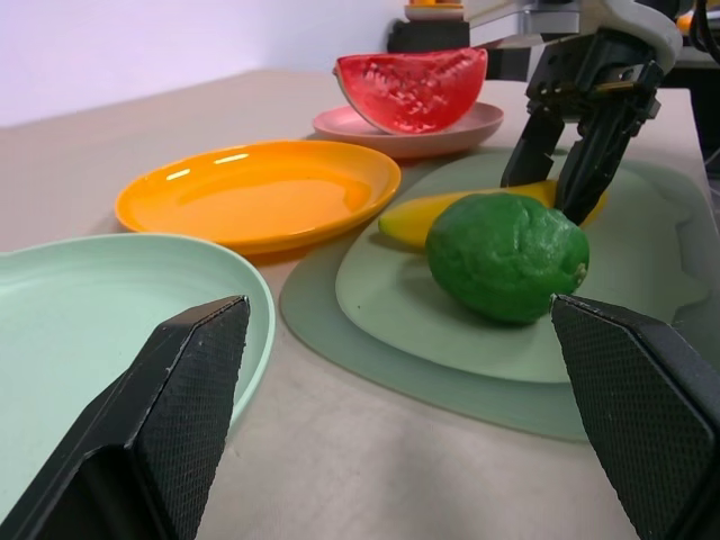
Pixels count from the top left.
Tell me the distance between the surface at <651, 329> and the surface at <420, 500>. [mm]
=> 89 mm.
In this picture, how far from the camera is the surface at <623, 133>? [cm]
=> 22.2 cm.
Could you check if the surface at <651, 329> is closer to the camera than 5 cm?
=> No.
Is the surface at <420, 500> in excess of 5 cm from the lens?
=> Yes.
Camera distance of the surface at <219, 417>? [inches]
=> 3.3 in.
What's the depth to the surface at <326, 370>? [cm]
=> 18.0 cm.
